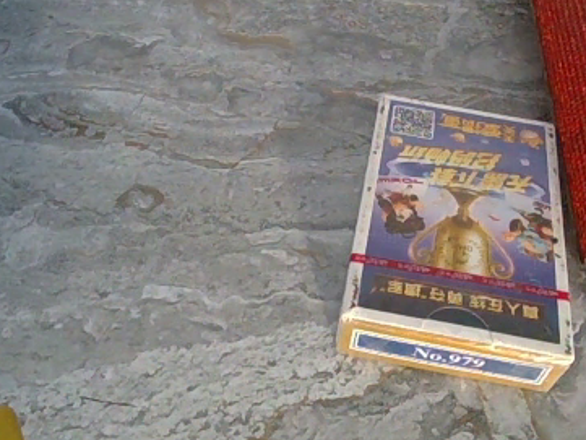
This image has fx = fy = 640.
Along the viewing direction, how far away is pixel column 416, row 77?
0.248 m

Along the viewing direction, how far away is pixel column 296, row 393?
0.168 m

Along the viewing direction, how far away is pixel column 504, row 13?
0.277 m

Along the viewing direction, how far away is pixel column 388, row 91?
0.243 m

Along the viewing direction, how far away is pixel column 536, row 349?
0.157 m

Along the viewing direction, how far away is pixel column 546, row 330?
0.160 m

